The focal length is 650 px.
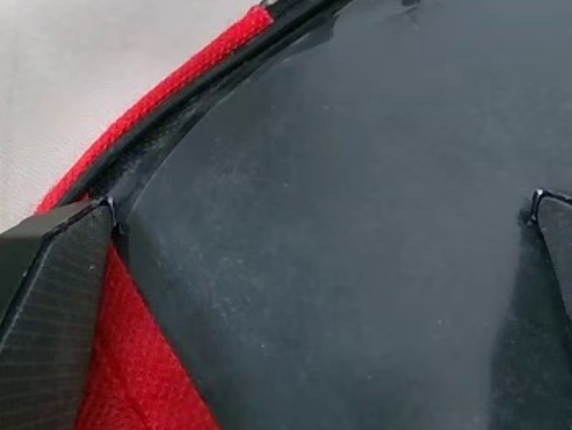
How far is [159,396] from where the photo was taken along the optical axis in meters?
0.087

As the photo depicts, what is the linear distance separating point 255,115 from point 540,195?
0.048 meters

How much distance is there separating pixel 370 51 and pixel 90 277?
6.4 centimetres

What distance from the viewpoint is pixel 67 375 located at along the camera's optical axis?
7.9cm

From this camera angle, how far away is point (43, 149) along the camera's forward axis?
125 mm

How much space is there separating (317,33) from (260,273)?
1.83 inches

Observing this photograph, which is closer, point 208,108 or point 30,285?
point 30,285

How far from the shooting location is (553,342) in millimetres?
96

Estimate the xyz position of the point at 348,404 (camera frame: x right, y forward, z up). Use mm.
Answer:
(9, 97, -27)

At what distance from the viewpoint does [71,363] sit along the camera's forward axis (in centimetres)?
8.0

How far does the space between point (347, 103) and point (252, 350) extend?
4.6 centimetres

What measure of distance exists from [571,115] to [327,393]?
0.066 metres

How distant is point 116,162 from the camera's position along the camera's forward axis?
0.104 meters

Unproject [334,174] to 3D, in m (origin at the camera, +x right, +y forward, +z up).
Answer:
(0.008, 0.108, 0.007)

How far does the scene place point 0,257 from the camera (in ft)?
0.239

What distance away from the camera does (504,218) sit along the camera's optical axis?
4.22 inches

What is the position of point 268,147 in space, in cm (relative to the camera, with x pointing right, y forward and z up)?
(-0.3, 10.8, 1.1)

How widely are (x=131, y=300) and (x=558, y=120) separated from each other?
0.080 metres

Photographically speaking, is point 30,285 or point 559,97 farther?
point 559,97

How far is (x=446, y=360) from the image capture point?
0.099 m
